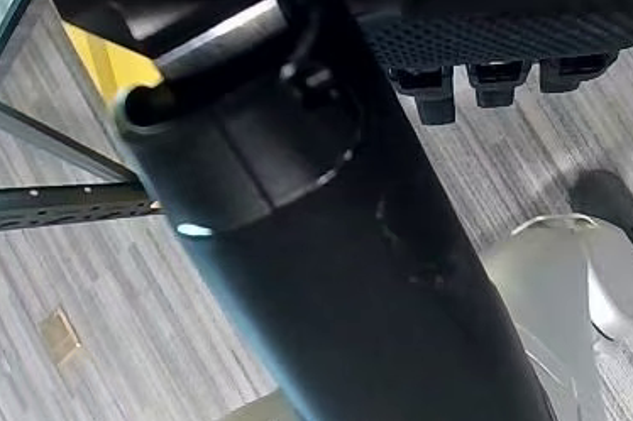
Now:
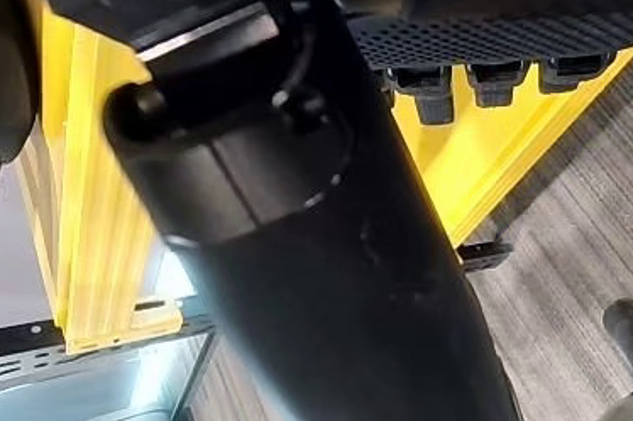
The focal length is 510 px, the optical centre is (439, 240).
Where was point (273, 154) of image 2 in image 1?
on the gripper
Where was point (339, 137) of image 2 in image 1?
on the gripper
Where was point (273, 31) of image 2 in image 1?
moved
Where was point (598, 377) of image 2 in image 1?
hidden
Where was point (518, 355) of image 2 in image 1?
hidden
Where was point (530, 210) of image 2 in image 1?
hidden
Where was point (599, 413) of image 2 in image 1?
hidden
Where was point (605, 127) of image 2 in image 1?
hidden
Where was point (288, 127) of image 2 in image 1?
on the gripper
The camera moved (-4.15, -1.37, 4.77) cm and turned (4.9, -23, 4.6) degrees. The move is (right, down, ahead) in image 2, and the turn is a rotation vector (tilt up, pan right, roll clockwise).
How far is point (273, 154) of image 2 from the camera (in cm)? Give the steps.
In image 1: it moves with the camera, so can't triangulate
Depth ≈ 6.0 cm
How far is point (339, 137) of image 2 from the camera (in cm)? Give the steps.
In image 1: it moves with the camera, so can't triangulate
Depth ≈ 6.3 cm
